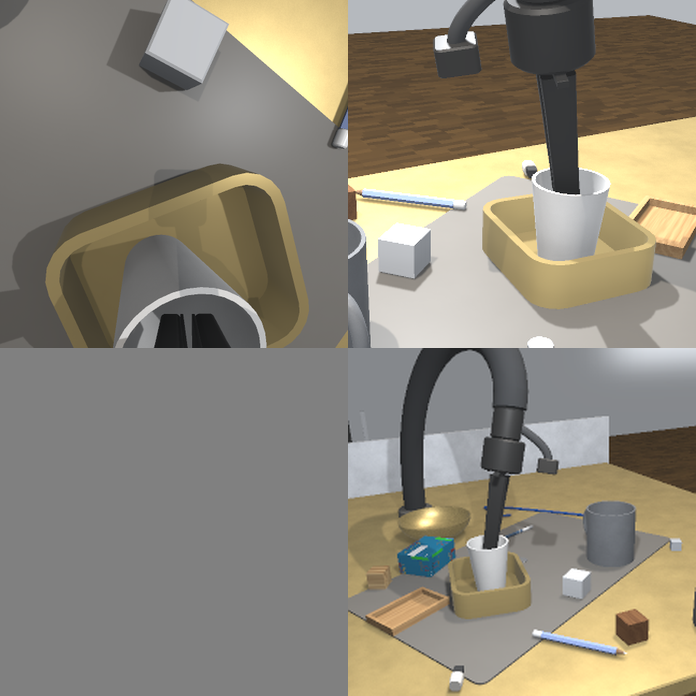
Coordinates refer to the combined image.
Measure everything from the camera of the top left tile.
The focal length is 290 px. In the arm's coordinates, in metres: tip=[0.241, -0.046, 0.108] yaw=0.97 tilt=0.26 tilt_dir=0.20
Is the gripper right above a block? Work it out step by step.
Block: pixel (183, 44)
Where the gripper would land: (160, 264)
Error right in the image ≈ 0.010 m
Error up in the image ≈ 0.140 m
Image right, in the arm's axes = (cos(yaw), sin(yaw)) = (cos(0.97), sin(0.97)) = (0.565, 0.825)
Image up, in the arm's axes = (-sin(yaw), cos(yaw)) = (-0.825, 0.565)
Move = error right × image right + error up × image up = 0.010 × (0.565, 0.825) + 0.140 × (-0.825, 0.565) = (-0.110, 0.087) m
Goal = tip + move = (0.241, -0.046) + (-0.110, 0.087) = (0.131, 0.041) m
Length of the move = √((-0.110)² + 0.087²) = 0.140 m
Lined up (within 0.02 m)? 0.140 ≥ 0.02, so no
